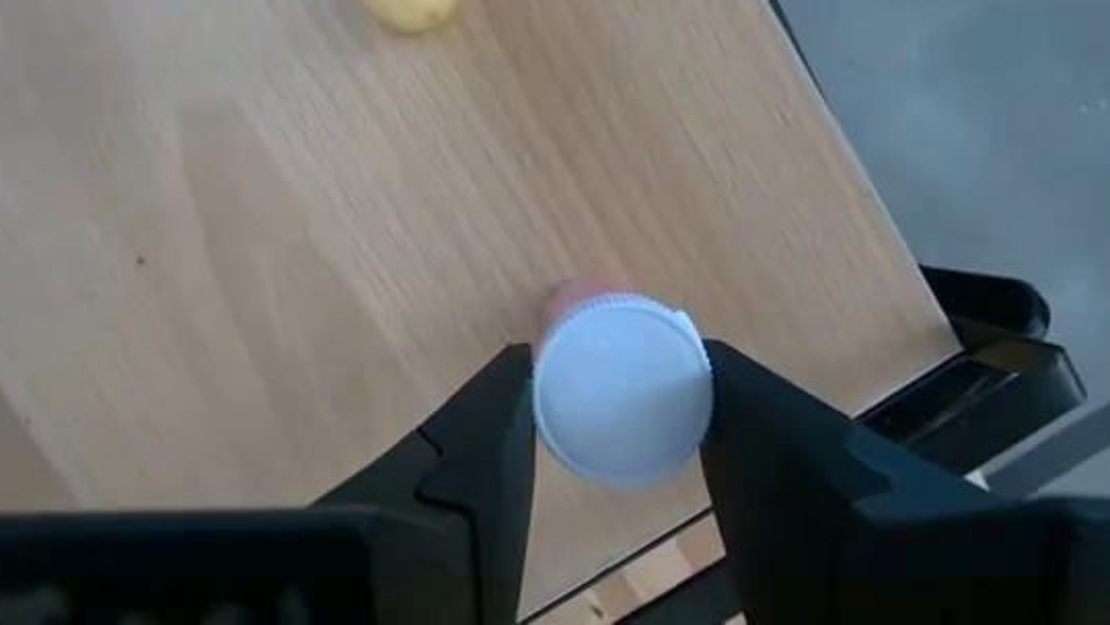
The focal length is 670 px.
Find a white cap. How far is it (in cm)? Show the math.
Position in the image: (623, 377)
Edge pixels: (622, 295), (622, 484)
Size in pixels = 484 − 295 = 189 px
Real size ≈ 2.6 cm
Distance from the camera = focal length × real size ÷ size in pixels = 670 × 2.6 ÷ 189 = 9.2 cm
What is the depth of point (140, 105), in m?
0.149
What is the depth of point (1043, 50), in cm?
117.8
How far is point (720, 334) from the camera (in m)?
0.157
